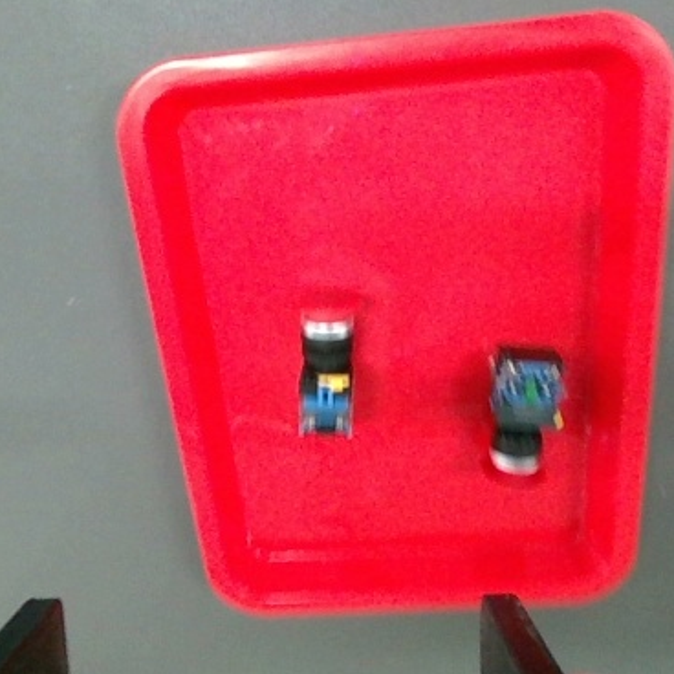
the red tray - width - 0.271 metres
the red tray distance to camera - 0.386 metres
